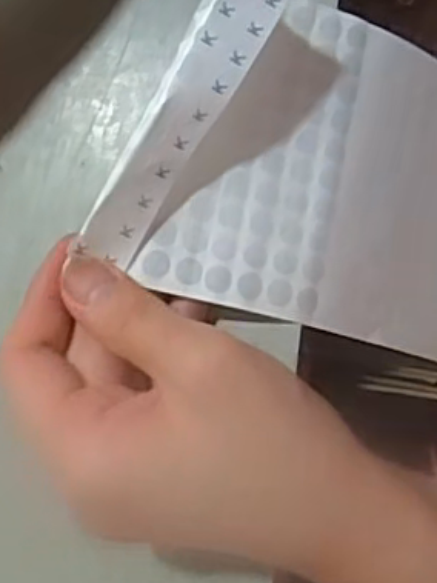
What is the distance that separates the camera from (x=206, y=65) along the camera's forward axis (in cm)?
29.2

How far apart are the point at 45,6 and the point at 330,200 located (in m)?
0.148

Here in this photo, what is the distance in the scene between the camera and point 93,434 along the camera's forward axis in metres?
0.265

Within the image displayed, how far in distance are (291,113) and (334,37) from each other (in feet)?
0.122

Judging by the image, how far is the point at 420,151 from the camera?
361 mm

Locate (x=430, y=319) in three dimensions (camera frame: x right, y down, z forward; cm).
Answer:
(9.0, 1.1, 36.4)

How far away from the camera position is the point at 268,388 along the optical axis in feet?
0.864

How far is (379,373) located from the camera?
0.368 meters

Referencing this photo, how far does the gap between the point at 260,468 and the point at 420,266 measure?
0.137 metres

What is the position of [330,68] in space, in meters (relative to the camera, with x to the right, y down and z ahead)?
(0.044, -0.088, 0.330)

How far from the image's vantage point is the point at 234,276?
1.020 feet

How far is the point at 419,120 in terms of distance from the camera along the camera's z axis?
359 millimetres

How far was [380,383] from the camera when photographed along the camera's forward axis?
370mm

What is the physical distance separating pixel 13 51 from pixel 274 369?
193 millimetres

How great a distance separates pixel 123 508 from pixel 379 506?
0.076m

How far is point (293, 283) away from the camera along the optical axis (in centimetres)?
31.6

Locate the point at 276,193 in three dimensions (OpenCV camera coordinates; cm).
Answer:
(2.2, -3.7, 32.3)

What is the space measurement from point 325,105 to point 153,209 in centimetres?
8.1
